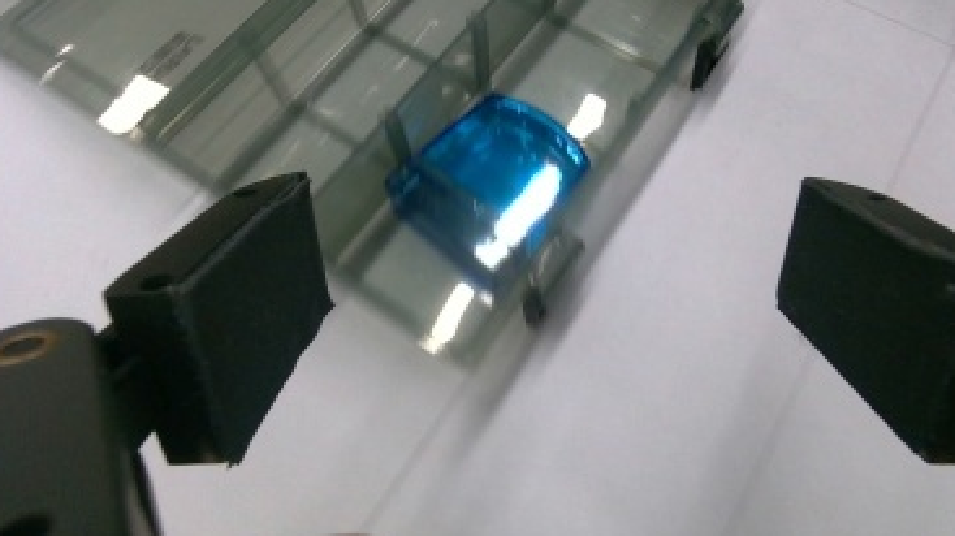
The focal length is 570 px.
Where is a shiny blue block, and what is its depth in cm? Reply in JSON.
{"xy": [480, 191], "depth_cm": 20.1}
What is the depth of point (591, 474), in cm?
17.7
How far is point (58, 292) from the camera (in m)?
0.201
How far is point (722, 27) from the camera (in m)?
0.204
